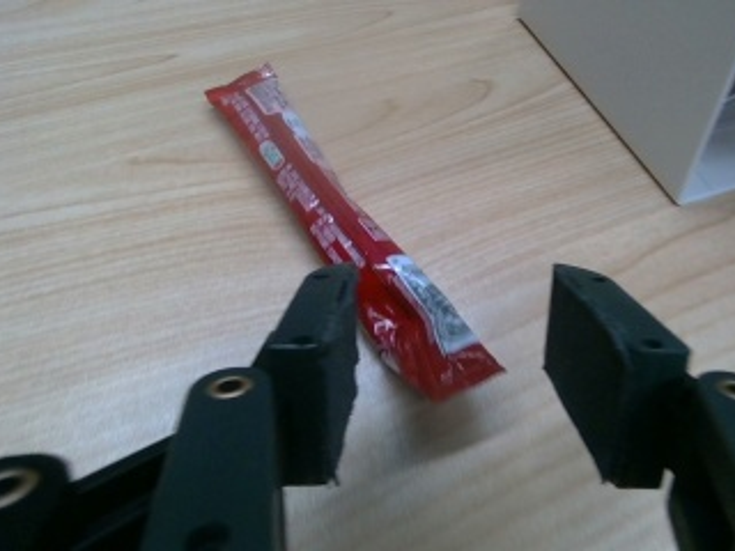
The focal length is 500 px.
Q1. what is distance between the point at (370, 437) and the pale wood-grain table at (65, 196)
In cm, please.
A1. 12.7

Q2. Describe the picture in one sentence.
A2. A black two-fingered gripper is over a pale wood-grain table, close to a slim red packet, with part of a whitish box-like object at the upper right.

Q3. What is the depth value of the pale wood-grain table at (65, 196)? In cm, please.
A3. 16.9

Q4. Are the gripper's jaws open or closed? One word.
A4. Open

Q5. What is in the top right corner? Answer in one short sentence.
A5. It is part of a white or light grey box-like object.

